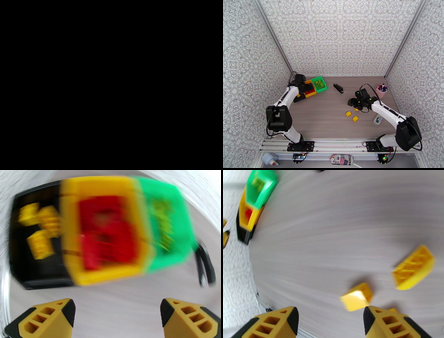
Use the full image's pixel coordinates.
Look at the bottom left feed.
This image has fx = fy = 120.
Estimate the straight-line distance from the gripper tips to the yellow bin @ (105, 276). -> 4.1 in
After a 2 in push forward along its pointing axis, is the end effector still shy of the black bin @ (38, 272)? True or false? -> True
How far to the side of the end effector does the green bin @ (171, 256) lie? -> 4.8 in right
